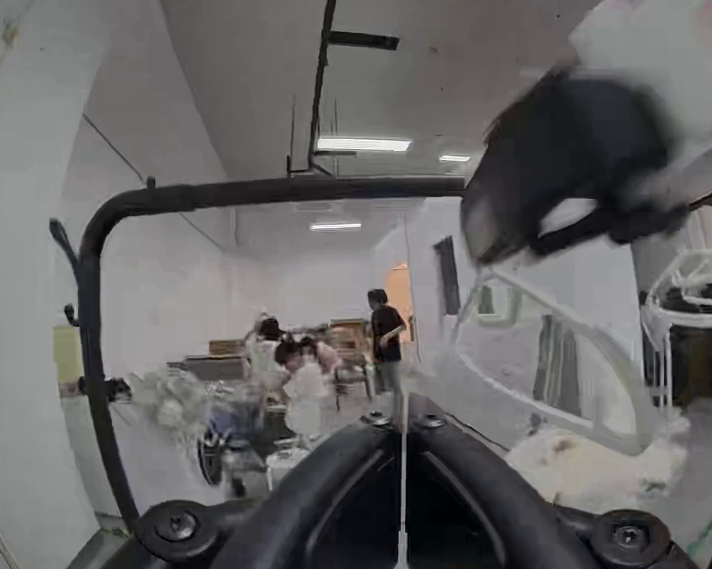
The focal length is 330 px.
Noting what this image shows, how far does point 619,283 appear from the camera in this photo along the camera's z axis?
195.1cm

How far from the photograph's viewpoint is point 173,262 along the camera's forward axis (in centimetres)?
475.4

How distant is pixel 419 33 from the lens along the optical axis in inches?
150.34

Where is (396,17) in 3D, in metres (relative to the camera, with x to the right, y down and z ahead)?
(0.419, -3.725, 3.539)

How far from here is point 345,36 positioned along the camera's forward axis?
12.935 feet

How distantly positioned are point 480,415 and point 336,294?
15.538ft

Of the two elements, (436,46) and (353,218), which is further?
(353,218)

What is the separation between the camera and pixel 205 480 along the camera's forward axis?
1.757 m

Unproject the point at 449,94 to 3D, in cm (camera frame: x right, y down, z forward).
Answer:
(163.4, -350.3, 516.7)

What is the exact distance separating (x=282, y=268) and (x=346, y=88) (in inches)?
163.32

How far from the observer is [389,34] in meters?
3.866

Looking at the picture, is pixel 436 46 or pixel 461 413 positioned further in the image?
pixel 436 46

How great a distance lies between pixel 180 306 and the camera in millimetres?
4935

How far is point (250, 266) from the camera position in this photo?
7595mm

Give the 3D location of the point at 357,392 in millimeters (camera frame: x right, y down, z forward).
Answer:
(-16, 1710, 5036)

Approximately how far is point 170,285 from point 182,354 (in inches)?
43.32

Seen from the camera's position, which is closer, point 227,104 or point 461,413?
point 461,413

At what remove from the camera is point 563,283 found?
235.4 centimetres

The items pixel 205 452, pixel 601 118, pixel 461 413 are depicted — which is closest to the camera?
pixel 601 118

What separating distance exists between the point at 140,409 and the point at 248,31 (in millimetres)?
4765

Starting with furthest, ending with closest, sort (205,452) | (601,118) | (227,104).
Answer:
(227,104)
(205,452)
(601,118)

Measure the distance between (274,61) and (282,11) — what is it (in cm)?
102.5

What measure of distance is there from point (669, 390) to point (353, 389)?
4278 millimetres
